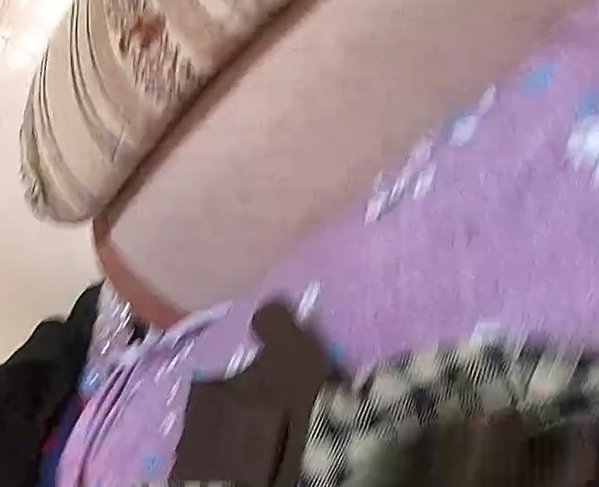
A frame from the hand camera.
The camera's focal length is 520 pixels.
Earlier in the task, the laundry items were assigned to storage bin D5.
- Pick the nearer of the surface at x=141, y=282 and the surface at x=520, y=245.
- The surface at x=520, y=245
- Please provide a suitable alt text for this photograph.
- Several patterned and plain fabric items lie close together in a tilted close-up view.
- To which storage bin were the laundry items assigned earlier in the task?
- Storage bin D5
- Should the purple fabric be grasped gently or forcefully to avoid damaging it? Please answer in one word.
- Gently
- Give me the range from the camera to the point at x=251, y=417.
- About 307 millimetres
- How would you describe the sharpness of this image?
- The image is rather soft and blurry, with fine details smeared in many areas.
